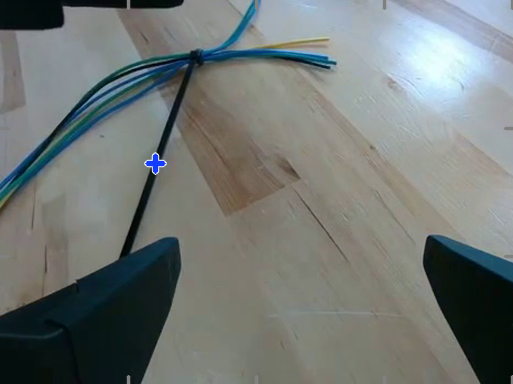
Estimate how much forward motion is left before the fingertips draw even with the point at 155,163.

Something like 11.0 cm.

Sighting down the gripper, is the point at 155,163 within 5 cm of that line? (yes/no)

no

